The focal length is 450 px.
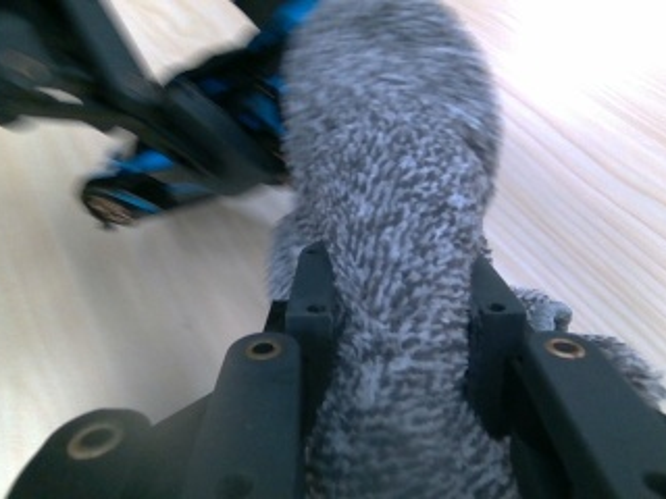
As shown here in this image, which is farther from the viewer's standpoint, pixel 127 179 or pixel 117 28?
pixel 127 179

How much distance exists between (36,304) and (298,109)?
211 mm

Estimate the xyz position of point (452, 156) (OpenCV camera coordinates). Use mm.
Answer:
(22, -17, 84)

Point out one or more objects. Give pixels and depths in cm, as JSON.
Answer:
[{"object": "cloth", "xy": [396, 156], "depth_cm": 8.5}]

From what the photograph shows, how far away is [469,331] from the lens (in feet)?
0.250

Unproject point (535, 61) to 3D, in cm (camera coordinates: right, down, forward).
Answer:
(12.6, -11.7, 27.5)

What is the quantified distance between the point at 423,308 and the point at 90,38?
97 mm

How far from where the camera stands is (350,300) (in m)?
0.081

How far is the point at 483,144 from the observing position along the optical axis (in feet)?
0.285

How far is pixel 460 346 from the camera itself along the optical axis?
75 mm

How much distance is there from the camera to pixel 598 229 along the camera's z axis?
214 millimetres

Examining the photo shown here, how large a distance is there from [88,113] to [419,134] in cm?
8.1

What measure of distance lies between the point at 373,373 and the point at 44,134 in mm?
316

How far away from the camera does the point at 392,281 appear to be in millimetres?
79

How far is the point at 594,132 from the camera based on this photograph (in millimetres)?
243

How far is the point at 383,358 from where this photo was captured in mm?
75

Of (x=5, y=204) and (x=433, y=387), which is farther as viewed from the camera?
(x=5, y=204)

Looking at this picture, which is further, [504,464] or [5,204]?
[5,204]
